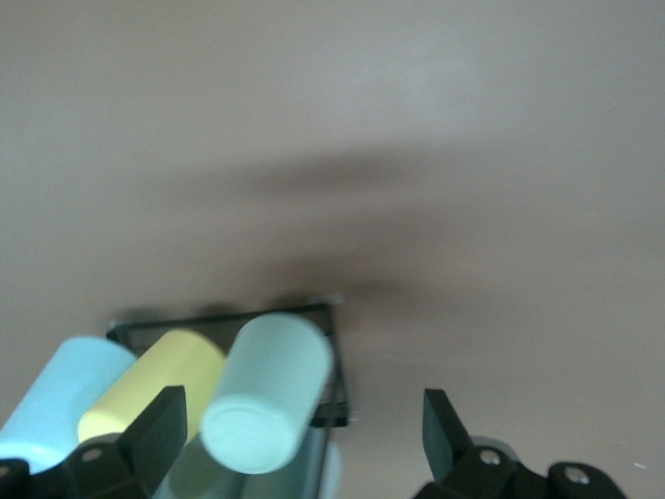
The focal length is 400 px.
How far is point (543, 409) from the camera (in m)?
0.390
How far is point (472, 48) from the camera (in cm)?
30.1
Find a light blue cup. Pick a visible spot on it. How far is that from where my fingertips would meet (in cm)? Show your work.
Where the fingertips would meet: at (308, 397), depth ≈ 16.4 cm
Light blue cup: at (257, 416), depth ≈ 22.6 cm
Forward = object depth - fingertip depth = 22.6 - 16.4 = 6.2 cm
Right of the fingertips ≈ -3.3 cm
Down from the fingertips ≈ 3.4 cm
Total distance = √(forward² + right² + down²) = √(6.2² + (-3.3)² + 3.4²) = 7.8 cm
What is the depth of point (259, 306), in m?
0.383
